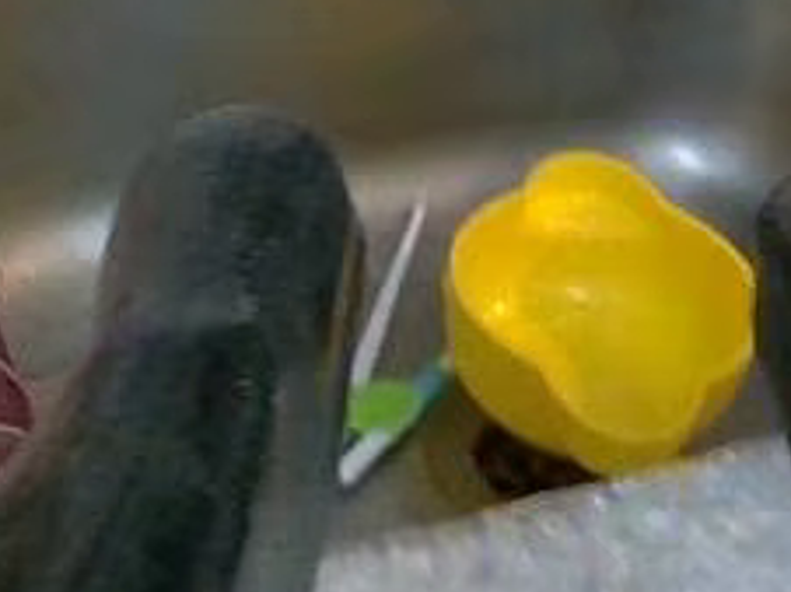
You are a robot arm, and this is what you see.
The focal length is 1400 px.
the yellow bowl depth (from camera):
48 cm
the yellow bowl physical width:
10 cm
